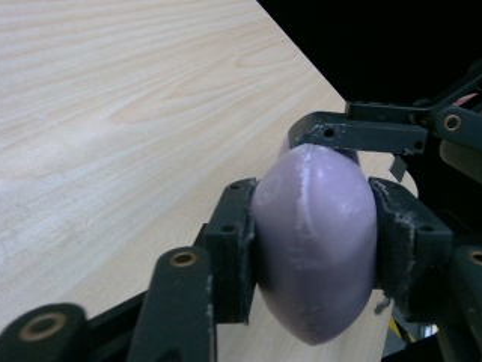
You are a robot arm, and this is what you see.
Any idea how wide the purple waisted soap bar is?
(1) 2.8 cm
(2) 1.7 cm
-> (1)
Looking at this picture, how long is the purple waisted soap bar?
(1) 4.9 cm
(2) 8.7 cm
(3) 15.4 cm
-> (1)
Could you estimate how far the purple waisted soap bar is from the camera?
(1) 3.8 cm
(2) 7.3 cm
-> (2)
